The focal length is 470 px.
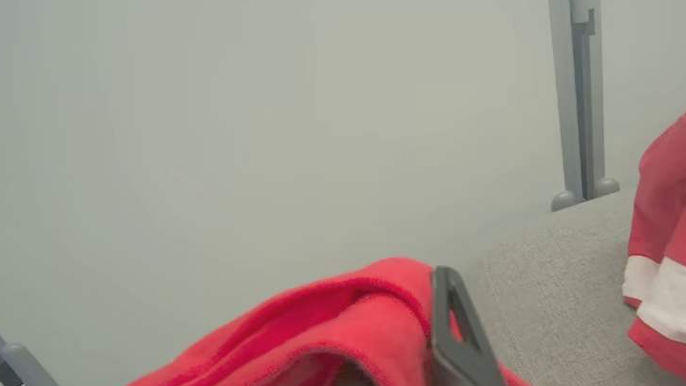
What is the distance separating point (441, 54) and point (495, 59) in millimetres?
80

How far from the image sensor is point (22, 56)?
26.33 inches

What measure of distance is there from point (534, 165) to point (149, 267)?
0.64m

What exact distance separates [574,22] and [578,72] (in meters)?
0.07

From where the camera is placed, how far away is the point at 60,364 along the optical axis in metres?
0.85

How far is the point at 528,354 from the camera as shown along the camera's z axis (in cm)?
31.6

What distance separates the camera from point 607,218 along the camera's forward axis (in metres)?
0.41

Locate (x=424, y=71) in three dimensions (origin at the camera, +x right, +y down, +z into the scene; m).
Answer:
(0.117, -0.172, 0.674)

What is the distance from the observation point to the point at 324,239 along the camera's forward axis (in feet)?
2.52

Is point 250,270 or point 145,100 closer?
point 145,100

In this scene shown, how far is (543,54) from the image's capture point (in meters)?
0.66

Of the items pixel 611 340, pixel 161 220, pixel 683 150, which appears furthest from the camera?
pixel 161 220

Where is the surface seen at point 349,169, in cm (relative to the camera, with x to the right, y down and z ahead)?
(1.1, -3.4, 72.6)

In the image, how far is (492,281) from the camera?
1.372 feet

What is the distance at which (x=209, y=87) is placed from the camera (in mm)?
684

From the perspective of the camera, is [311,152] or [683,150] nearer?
[683,150]

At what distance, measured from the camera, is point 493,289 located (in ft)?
1.34

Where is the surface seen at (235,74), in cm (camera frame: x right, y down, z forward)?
(-14.2, -15.7, 67.7)

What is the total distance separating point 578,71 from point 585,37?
0.158ft

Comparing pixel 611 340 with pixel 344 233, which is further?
pixel 344 233

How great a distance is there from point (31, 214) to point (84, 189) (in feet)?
0.30

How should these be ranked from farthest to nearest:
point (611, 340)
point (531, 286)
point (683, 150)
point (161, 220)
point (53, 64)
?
point (161, 220), point (53, 64), point (531, 286), point (611, 340), point (683, 150)

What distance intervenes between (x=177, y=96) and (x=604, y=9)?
0.61 metres
